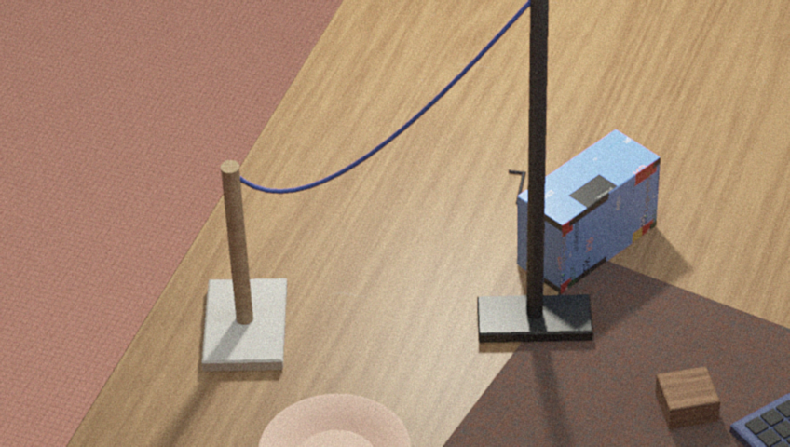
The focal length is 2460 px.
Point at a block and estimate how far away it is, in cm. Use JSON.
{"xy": [687, 398], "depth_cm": 233.7}
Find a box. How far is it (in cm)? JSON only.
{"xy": [593, 209], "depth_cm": 244.7}
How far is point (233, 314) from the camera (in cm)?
245.6
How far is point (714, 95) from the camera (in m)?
2.709
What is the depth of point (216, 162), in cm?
394.5
